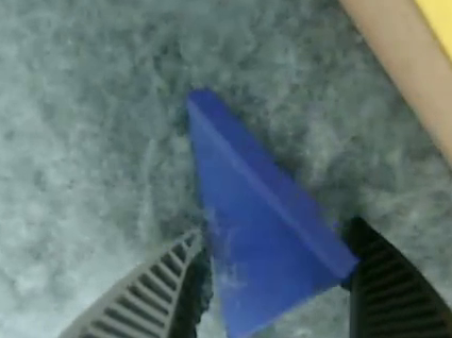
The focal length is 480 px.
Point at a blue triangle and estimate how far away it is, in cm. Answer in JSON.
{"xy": [278, 256], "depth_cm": 10.7}
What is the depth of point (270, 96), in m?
0.102
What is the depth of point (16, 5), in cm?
9.3
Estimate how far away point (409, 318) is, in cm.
9.1
